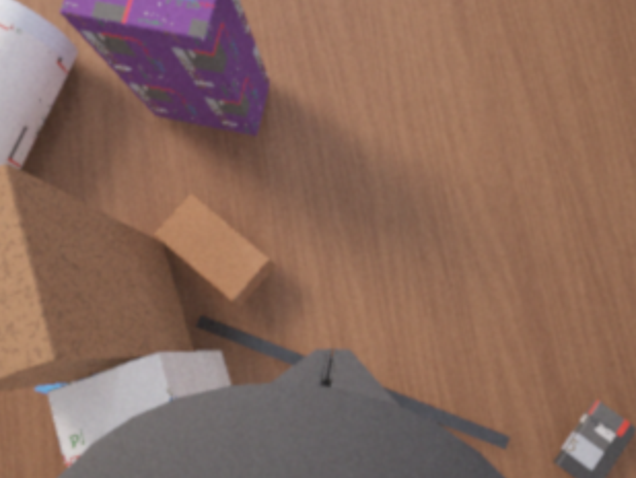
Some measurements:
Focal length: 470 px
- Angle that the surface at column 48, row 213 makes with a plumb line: 0°
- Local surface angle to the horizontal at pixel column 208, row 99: 90°
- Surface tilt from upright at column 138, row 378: 90°
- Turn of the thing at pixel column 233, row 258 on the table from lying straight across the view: 41°
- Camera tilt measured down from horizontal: 76°
